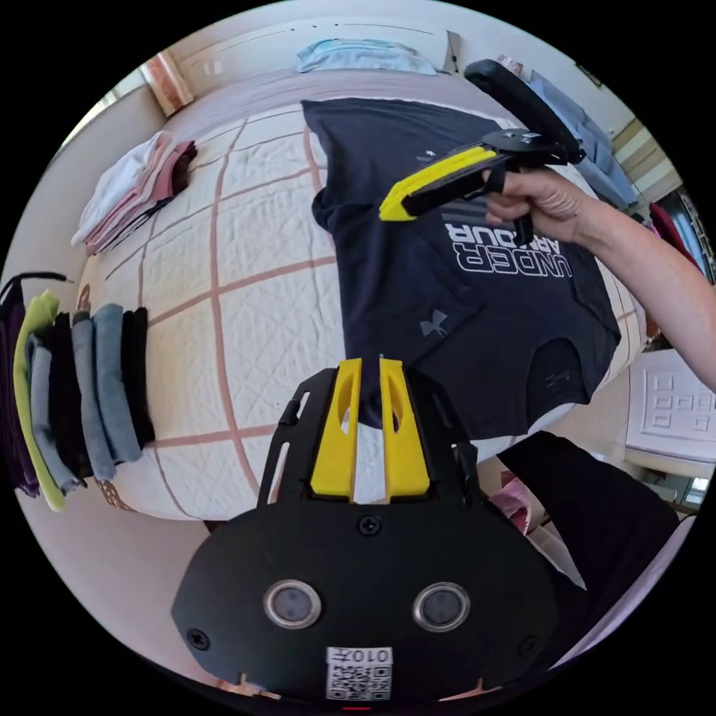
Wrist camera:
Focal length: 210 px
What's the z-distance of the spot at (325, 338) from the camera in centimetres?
~21.0 centimetres

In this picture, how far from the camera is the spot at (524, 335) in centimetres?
~21.2 centimetres

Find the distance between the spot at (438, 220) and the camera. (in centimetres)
~22.3 centimetres

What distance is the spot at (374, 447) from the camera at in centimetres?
~20.5 centimetres

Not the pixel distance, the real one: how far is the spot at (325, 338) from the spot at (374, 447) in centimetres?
~12.2 centimetres

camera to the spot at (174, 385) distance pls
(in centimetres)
~20.4 centimetres

